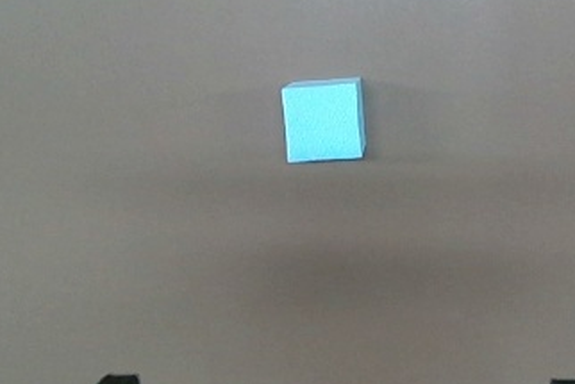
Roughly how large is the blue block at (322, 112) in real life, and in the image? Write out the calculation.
Actual span ≈ 6.2 cm
Edges: (321, 81), (326, 160)
Span in pixels = √((326 - 321)² + (160 - 81)²) = 79 px
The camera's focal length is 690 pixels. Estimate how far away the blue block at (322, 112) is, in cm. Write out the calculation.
Depth = focal length · actual span / span in pixels = 690 · 6.2 / 79 = 54.2 cm
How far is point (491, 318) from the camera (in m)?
0.638
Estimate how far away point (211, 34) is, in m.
0.598
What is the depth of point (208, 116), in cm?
61.0
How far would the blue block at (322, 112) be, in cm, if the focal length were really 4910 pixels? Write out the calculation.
Depth = focal length · actual span / span in pixels = 4910 · 6.2 / 79 = 385.3 cm
